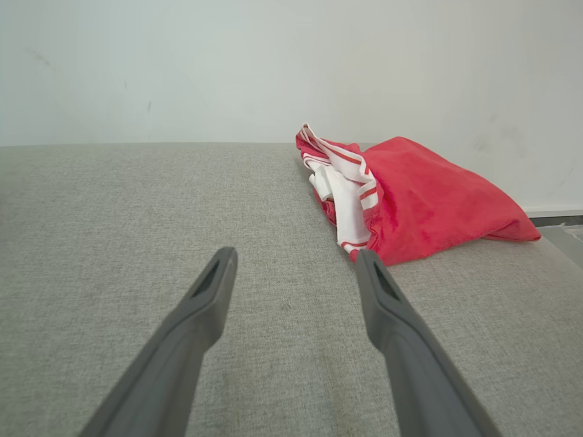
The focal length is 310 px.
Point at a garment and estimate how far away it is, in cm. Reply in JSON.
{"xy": [407, 203], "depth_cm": 24.1}
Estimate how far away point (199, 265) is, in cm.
20.7
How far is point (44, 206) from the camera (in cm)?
24.8
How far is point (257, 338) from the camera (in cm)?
17.1
